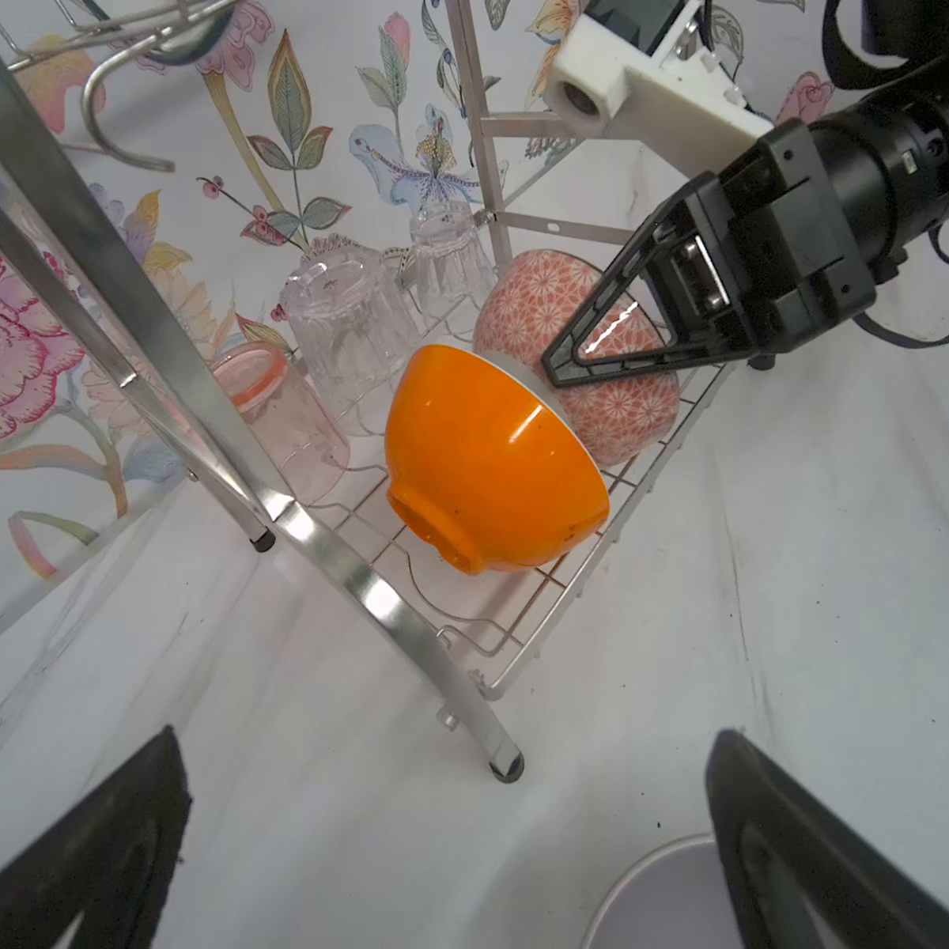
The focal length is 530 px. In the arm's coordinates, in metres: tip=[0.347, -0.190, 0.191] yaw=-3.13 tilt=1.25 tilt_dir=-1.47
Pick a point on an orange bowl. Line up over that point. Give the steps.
Orange bowl: pixel (499, 492)
Spot straight below the gripper: (558, 913)
Gap right in the image ~ 0.007 m, ignoring height (the point only appears left of the landing spot because of the viewpoint)
Gap up in the image ~ 0.111 m
Image right, in the arm's axes = (cos(yaw), sin(yaw)) = (cos(-3.13), sin(-3.13)) = (-1.000, -0.012)
Image up, in the arm's axes = (-sin(yaw), cos(yaw)) = (0.012, -1.000)
Move = gap right * image right + gap up * image up = 0.007 * (-1.000, -0.012) + 0.111 * (0.012, -1.000) = (-0.006, -0.111) m
Target = tip + move = (0.347, -0.190) + (-0.006, -0.111) = (0.341, -0.301) m
Length of the move = sqrt((-0.006)**2 + (-0.111)**2) = 0.111 m
Already lined up (within 0.02 m)? 0.111 >= 0.02, so no
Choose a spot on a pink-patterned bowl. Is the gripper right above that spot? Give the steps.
Pink-patterned bowl: pixel (621, 413)
Spot straight below the gripper: (558, 913)
Gap right in the image ~ 0.063 m
Gap up in the image ~ 0.150 m
Image right, in the arm's axes = (cos(yaw), sin(yaw)) = (cos(-3.13), sin(-3.13)) = (-1.000, -0.012)
Image up, in the arm's axes = (-sin(yaw), cos(yaw)) = (0.012, -1.000)
Move = gap right * image right + gap up * image up = 0.063 * (-1.000, -0.012) + 0.150 * (0.012, -1.000) = (-0.061, -0.151) m
Target = tip + move = (0.347, -0.190) + (-0.061, -0.151) = (0.286, -0.341) m
Length of the move = sqrt((-0.061)**2 + (-0.151)**2) = 0.163 m
Lined up (within 0.02 m)? 0.163 >= 0.02, so no
